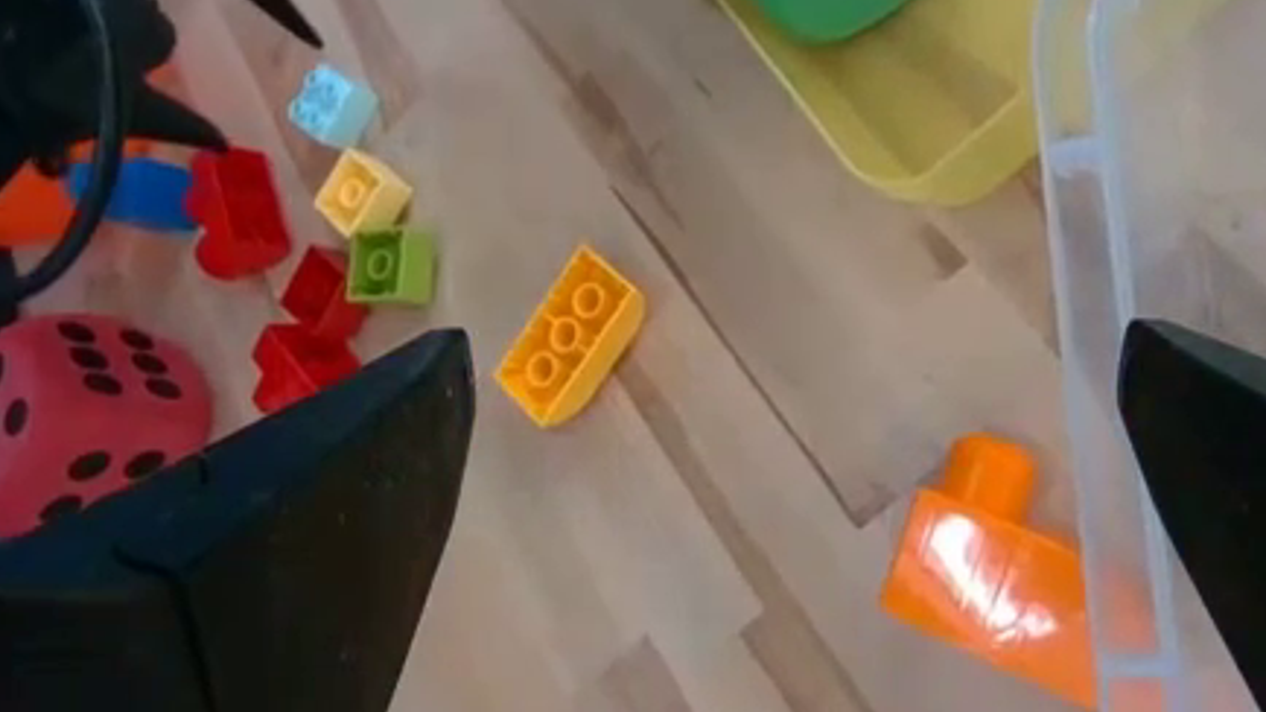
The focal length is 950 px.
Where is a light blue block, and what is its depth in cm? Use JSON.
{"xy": [336, 103], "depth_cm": 45.3}
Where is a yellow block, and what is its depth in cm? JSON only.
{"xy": [590, 319], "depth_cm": 35.8}
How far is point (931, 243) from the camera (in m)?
0.33
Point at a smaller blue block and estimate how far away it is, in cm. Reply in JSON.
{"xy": [156, 182], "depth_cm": 49.0}
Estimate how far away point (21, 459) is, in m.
0.40
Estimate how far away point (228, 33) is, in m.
0.54
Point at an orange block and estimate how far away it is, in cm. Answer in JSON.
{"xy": [984, 585], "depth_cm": 26.8}
